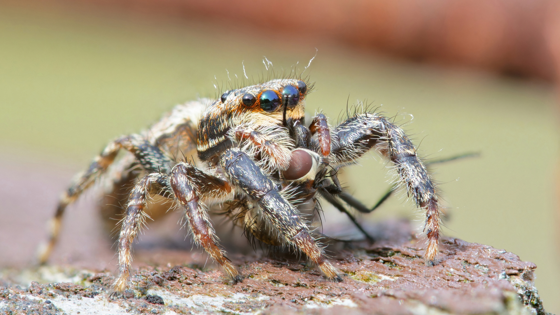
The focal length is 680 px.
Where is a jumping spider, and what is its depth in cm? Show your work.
Pixel: (252, 171)
Edge pixels: (64, 193), (420, 159)
Apparent size = sqrt((420 - 64)^2 + (193 - 159)^2) = 358 px
True size ≈ 1.2 cm
Depth = focal length * true size / apparent size = 680 * 1.2 / 358 = 2.3 cm
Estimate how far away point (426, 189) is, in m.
0.021
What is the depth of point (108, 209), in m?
0.030
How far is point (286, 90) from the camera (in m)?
0.023
